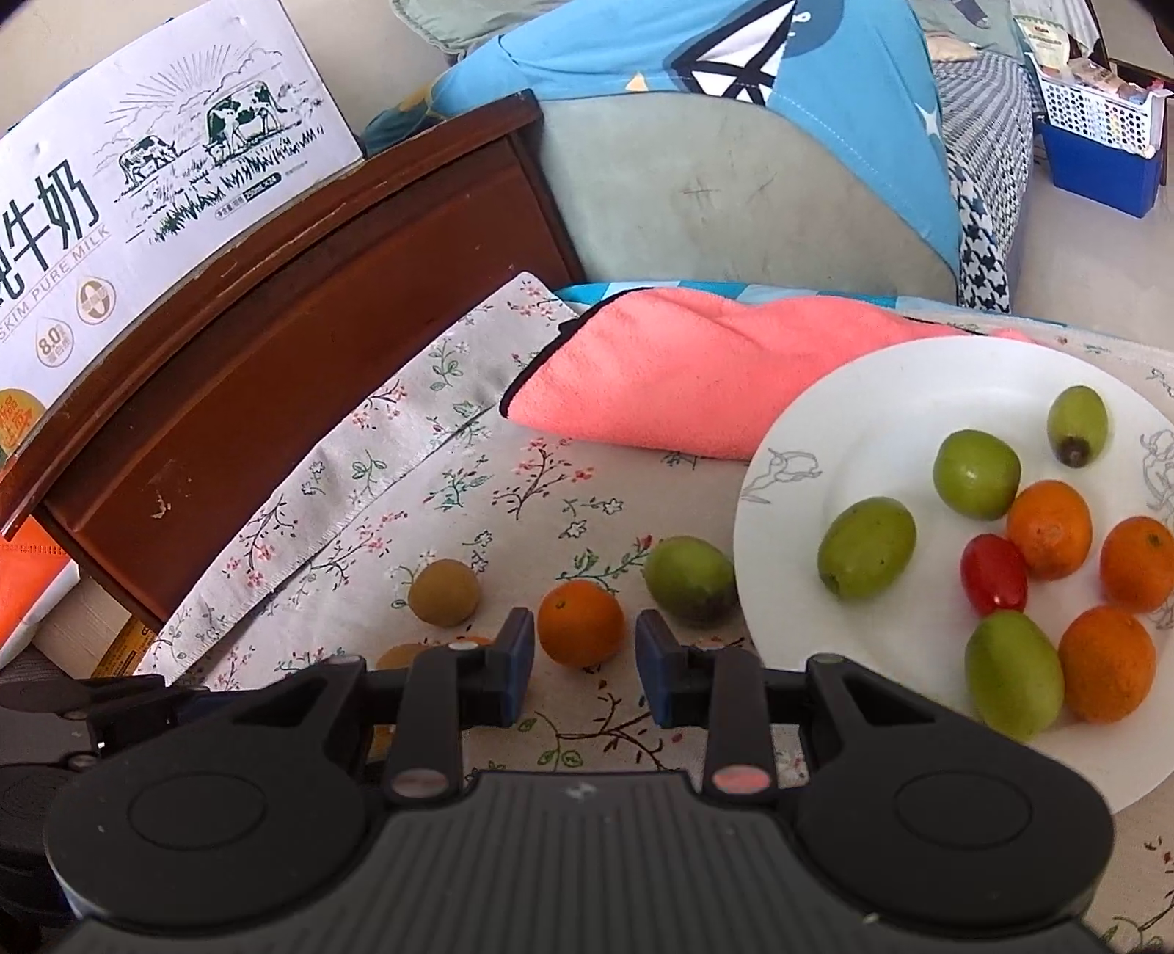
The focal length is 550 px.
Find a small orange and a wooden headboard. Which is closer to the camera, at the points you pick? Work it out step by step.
Small orange: at (580, 622), depth ≈ 17.7 cm
Wooden headboard: at (309, 346), depth ≈ 32.2 cm
Compare the depths: 17.7 < 32.2
Answer: small orange
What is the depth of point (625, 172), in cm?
36.6
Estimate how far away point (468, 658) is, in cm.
9.7
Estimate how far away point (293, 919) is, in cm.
3.3
